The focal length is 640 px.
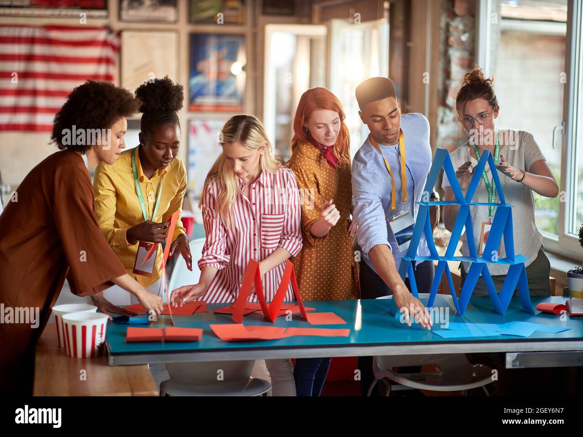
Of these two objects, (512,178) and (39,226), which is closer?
(39,226)

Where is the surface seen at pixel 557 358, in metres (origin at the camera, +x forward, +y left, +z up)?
(2.01, -0.83, -0.44)

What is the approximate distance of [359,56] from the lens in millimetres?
5662

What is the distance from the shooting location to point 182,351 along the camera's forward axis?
184cm

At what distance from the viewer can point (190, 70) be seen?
6.61 m

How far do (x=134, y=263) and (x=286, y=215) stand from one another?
0.65 meters

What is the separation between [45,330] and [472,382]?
5.08 feet

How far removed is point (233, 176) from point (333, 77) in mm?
3527

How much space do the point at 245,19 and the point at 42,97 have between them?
219 centimetres

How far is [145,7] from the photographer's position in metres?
6.44

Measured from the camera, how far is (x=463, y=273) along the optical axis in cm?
277

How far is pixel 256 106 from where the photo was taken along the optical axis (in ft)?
22.4

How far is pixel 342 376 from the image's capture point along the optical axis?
11.9 ft

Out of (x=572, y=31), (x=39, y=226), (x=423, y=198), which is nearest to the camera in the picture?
(x=39, y=226)

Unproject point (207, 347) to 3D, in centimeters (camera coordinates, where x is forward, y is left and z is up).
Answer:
(187, 25, -38)

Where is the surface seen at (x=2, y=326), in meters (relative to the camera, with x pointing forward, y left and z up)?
(1.92, 0.87, -0.32)

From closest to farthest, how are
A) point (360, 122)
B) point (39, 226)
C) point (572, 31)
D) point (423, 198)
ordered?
point (39, 226), point (423, 198), point (572, 31), point (360, 122)

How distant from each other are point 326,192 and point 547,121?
1.86 meters

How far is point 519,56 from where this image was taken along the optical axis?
4087mm

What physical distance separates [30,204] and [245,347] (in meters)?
0.77

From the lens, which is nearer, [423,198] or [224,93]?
[423,198]

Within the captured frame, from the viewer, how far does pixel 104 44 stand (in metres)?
6.41

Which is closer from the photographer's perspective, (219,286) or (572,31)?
(219,286)
